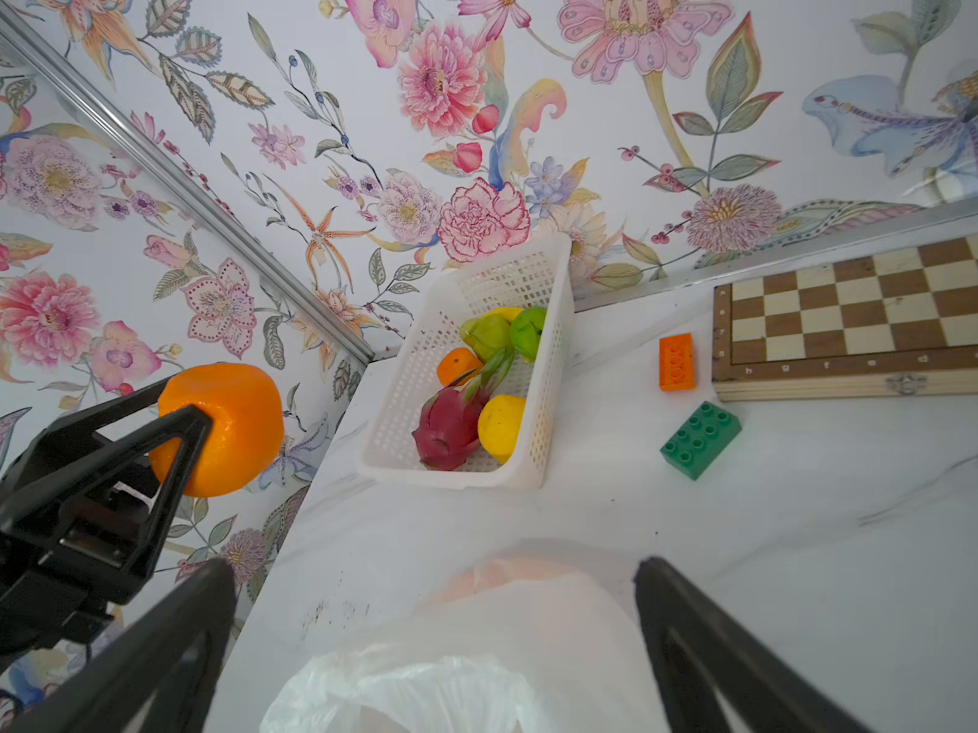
Along its longest axis, the green brick measures 6.7 cm.
Checking the wooden chessboard against the orange at x=235, y=395, the one with less depth is the orange.
The depth at the dragon fruit at x=447, y=431 is 51.3 cm.
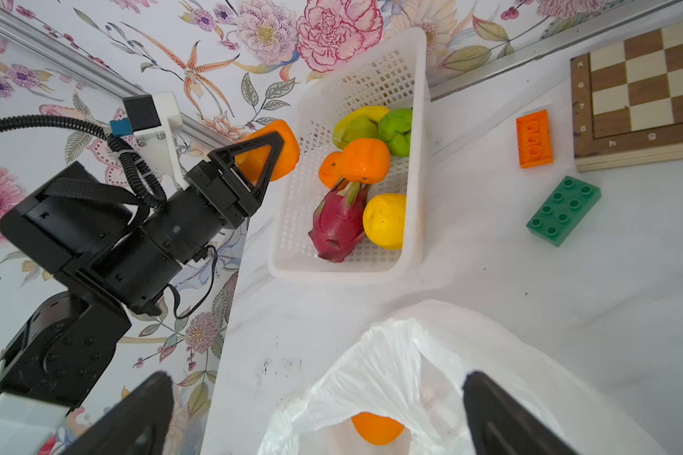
Along its longest axis, the orange brick at x=534, y=124 measures 6.4 cm.
Checking the orange brick at x=534, y=124 against the green brick at x=575, y=196, the one with less depth is the green brick.
The depth at the chessboard is 27.6 cm.
